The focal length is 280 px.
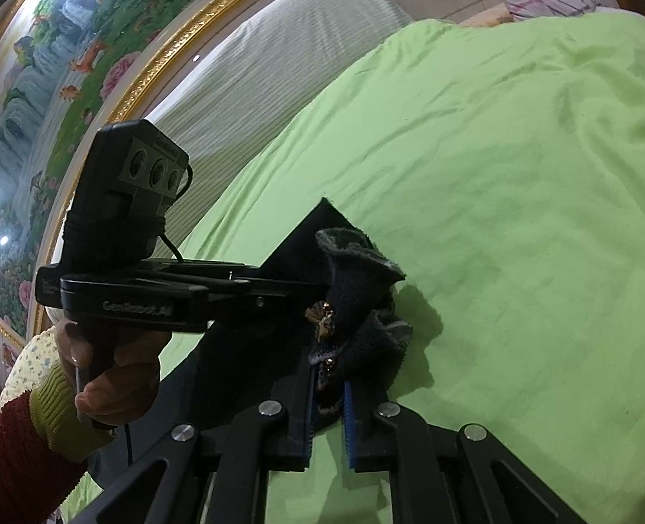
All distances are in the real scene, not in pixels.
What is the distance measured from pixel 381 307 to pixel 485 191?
9.1 centimetres

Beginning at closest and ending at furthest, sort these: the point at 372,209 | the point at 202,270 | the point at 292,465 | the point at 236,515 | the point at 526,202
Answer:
1. the point at 236,515
2. the point at 292,465
3. the point at 526,202
4. the point at 202,270
5. the point at 372,209

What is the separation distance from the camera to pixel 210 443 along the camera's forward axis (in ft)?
0.21

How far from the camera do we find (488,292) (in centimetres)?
10.4

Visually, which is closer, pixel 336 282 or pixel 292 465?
pixel 292 465

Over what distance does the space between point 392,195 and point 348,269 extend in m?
0.11

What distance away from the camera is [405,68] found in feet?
1.21

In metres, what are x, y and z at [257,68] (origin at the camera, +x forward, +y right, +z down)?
(0.512, -0.144, -0.430)

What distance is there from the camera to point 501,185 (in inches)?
5.09

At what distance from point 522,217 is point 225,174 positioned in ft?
1.98

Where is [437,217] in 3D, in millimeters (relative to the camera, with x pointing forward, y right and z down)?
(152, 65, -26)

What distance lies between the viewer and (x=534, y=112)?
0.446 ft

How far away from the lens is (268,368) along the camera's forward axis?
6.53 inches

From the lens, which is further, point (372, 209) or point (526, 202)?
point (372, 209)

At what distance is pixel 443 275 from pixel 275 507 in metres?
0.15

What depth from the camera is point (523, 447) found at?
0.193 feet

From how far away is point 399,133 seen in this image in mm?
249

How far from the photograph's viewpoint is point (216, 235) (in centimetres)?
46.8

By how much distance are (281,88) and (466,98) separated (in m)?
0.46

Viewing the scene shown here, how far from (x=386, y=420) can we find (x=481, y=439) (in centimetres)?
2.9

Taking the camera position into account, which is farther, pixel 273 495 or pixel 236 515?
pixel 273 495

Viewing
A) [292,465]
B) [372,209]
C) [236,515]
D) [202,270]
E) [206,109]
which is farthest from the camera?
[206,109]

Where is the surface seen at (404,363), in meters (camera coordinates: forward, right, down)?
(0.113, 0.035, 0.043)
